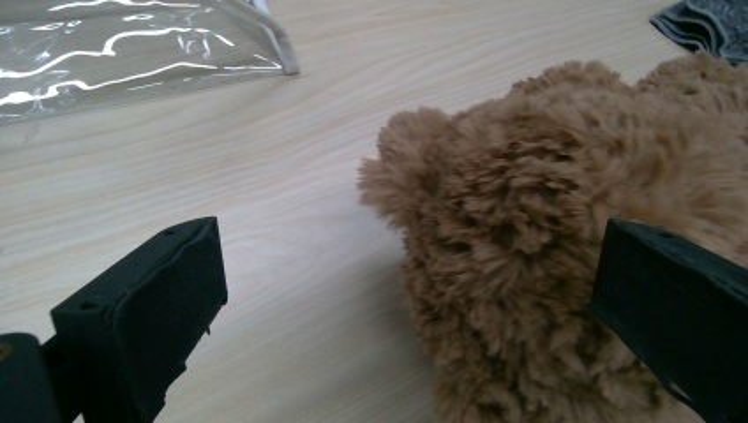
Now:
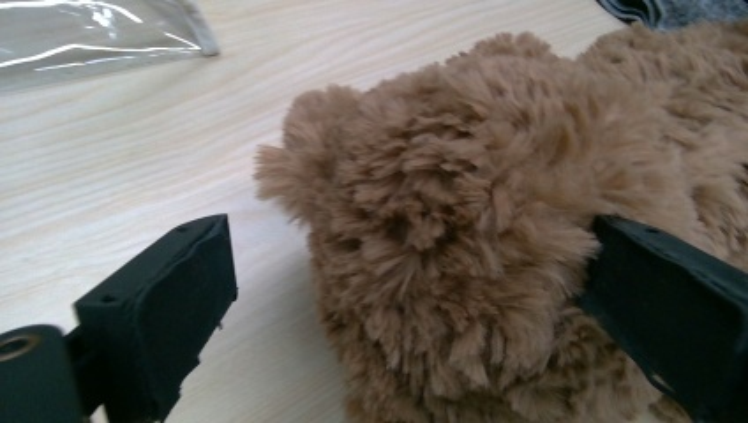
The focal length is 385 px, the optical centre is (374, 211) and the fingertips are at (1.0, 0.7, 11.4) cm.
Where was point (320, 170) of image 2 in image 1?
[420, 182]
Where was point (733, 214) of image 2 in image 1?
out of view
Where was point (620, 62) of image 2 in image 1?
[694, 94]
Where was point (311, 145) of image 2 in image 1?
[412, 160]
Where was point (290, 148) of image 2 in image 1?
[391, 162]
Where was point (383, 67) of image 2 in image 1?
[449, 88]
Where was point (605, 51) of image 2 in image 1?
[678, 83]
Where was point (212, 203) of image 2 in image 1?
[297, 207]
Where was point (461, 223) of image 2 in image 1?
[566, 232]
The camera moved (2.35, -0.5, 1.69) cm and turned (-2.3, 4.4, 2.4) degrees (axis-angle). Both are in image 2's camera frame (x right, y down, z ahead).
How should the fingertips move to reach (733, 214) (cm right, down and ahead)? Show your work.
Same point in image 1: out of view, so can't triangulate
Estimated depth ≈ 12.6 cm
Right of the camera ≈ 11.9 cm
Down from the camera ≈ 0.1 cm
From the fingertips = (right, down, depth) − fingertips = (11.9, 0.1, 12.6) − (1.0, 0.7, 11.4) = (10.9, -0.6, 1.2) cm
Between the fingers? no
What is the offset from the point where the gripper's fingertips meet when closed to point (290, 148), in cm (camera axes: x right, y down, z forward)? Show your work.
Same point in image 1: (391, 162)
Lens distortion: small
Corrected for the turn = (391, 162) rotated by (2.3, -4.4, -2.4) degrees = (359, 146)
Disparity in x = 359 − 290 = 69 px
Pixels from centre = 359 − 374 = -15 px
Depth = (focal length × move right − pixels from centre × move ahead) / disparity = (385 × 2.35 − (-15) × 1.69) / 69 = (904.75 − (-25.35)) / 69 = 930.1 / 69 = 13.5 cm
Right of the camera = (x − centre x) × depth / focal length = (290 − 374) × 13.5 / 385 = -2.9 cm
Down from the camera = (y − centre y) × depth / focal length = (148 − 211) × 13.5 / 385 = -2.2 cm
From the fingertips = (right, down, depth) − fingertips = (-2.9, -2.2, 13.5) − (1.0, 0.7, 11.4) = (-3.9, -2.9, 2.1) cm
Between the fingers? no
